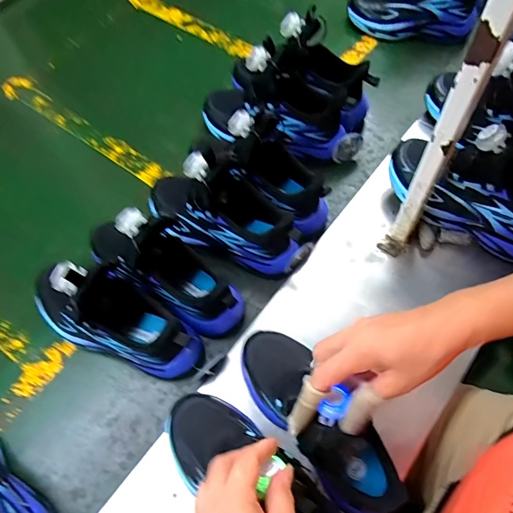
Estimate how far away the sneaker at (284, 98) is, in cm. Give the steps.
Edges: (217, 90), (351, 162)
True span across the line of sight ≈ 21.5 cm
Apparent span = √((351 - 217)² + (162 - 90)²) = 152 px
Focal length ≈ 410 px
Depth = focal length × true span / apparent span = 410 × 21.5 / 152 = 58.0 cm
